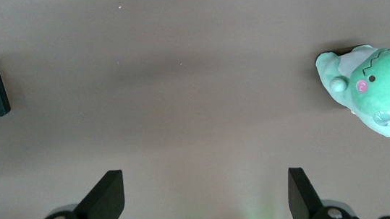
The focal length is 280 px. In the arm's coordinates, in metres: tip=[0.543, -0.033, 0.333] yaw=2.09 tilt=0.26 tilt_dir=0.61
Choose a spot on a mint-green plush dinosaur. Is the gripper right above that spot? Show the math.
Mint-green plush dinosaur: at (385, 90)
Spot straight below the gripper: (211, 34)
Gap right in the image ≈ 0.219 m
Gap up in the image ≈ -0.035 m
Image right, in the arm's axes = (cos(yaw), sin(yaw)) = (cos(2.09), sin(2.09)) = (-0.496, 0.868)
Image up, in the arm's axes = (-sin(yaw), cos(yaw)) = (-0.868, -0.496)
Move = gap right × image right + gap up × image up = 0.219 × (-0.496, 0.868) + (-0.035) × (-0.868, -0.496) = (-0.078, 0.207) m
New position = tip + move = (0.543, -0.033) + (-0.078, 0.207) = (0.465, 0.174) m
Length of the move = √((-0.078)² + 0.207²) = 0.221 m
Lined up (within 0.02 m)? 0.221 ≥ 0.02, so no
